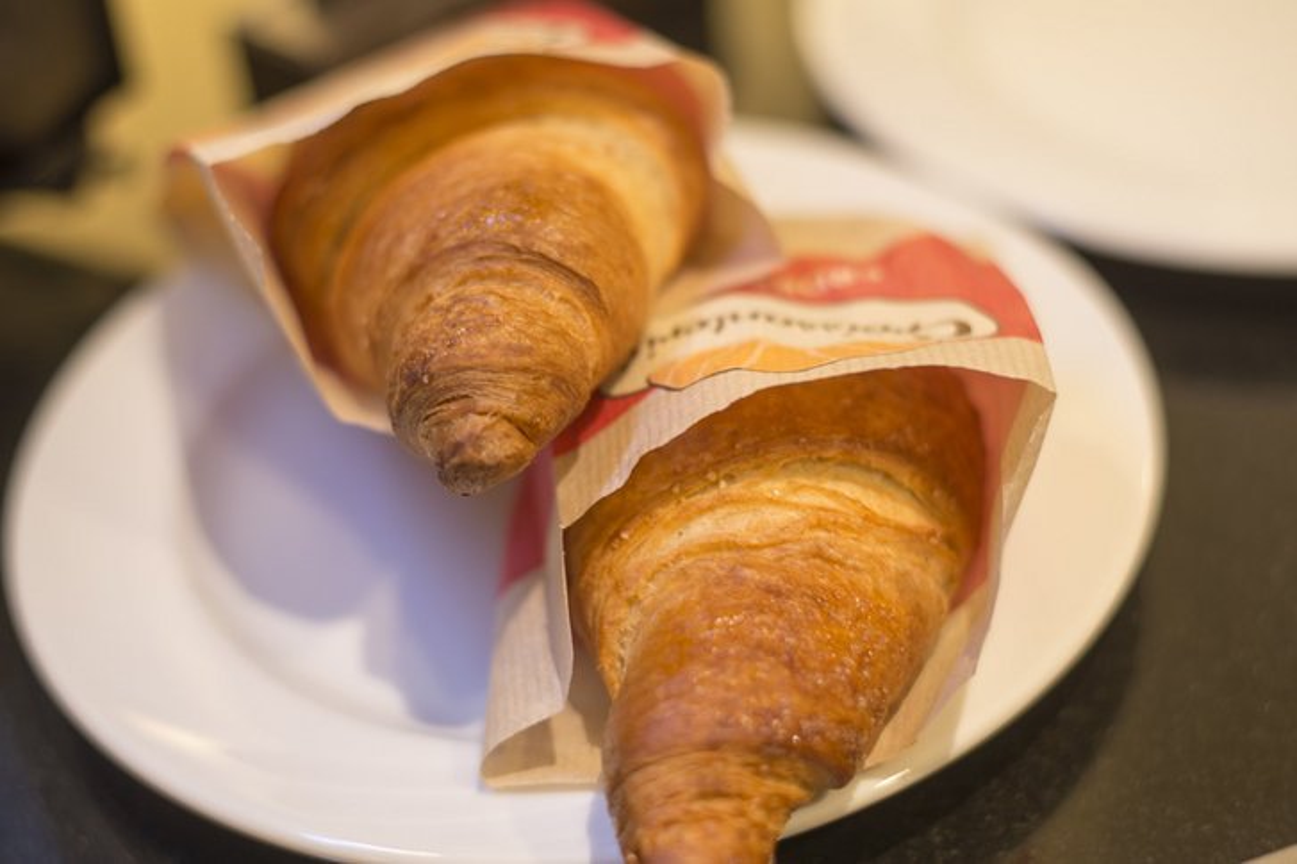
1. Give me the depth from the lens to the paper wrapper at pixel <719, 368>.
Roughly 0.371 m
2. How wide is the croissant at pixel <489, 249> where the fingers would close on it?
Roughly 0.086 m
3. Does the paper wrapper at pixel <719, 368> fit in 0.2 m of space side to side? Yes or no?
Yes
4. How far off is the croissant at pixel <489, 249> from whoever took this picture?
Roughly 0.375 m
